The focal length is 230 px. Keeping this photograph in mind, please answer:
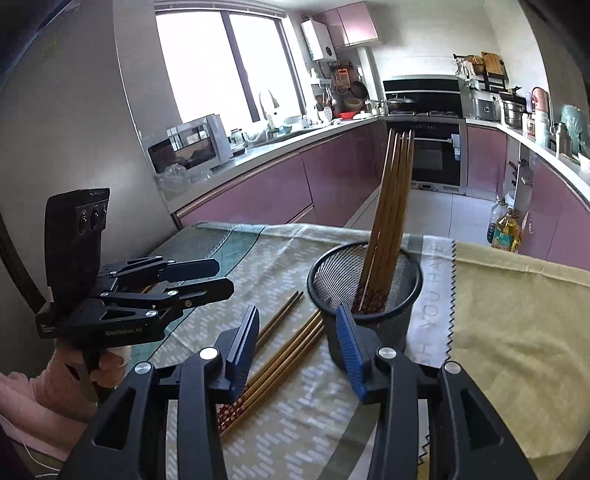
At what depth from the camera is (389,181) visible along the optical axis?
0.171m

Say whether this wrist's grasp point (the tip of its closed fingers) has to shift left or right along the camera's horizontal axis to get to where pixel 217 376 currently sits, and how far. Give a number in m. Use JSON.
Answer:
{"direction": "left", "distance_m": 0.030}

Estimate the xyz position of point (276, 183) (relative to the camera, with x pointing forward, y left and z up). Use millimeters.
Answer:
(1003, 91, 332)

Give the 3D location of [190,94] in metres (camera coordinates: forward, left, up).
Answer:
(1.100, 0.699, 1.066)

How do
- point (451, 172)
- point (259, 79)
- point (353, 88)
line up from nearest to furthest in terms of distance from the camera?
point (259, 79) < point (451, 172) < point (353, 88)

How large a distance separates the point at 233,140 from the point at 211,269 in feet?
4.776

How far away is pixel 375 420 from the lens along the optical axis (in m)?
0.146

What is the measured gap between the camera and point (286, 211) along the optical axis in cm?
109.4

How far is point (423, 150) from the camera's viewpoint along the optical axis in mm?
1779

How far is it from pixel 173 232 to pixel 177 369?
0.615m

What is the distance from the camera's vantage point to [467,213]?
1.514 m

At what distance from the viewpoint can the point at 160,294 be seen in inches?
5.33

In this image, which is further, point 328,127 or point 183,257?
point 328,127

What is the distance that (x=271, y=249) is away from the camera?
1.293ft

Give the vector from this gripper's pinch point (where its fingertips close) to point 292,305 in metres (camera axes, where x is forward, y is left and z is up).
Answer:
(0.155, 0.006, -0.026)

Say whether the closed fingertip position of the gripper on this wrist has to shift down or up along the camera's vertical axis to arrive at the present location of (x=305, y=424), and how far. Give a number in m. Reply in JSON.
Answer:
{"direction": "down", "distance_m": 0.113}

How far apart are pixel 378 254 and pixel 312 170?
44.58 inches

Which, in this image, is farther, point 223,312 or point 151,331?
point 223,312

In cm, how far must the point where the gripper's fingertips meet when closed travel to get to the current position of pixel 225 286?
6.9

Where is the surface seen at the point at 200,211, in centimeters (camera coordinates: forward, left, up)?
(73.1, 33.4, 15.3)

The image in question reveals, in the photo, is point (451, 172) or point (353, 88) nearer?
point (451, 172)

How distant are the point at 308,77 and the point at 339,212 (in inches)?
59.98

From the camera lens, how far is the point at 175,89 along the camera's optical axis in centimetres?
99.6

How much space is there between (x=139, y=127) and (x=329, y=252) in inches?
50.18

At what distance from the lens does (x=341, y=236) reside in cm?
35.8

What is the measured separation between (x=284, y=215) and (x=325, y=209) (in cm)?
39.3

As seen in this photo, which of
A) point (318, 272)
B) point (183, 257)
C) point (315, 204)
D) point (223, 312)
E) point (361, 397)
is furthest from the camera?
point (315, 204)
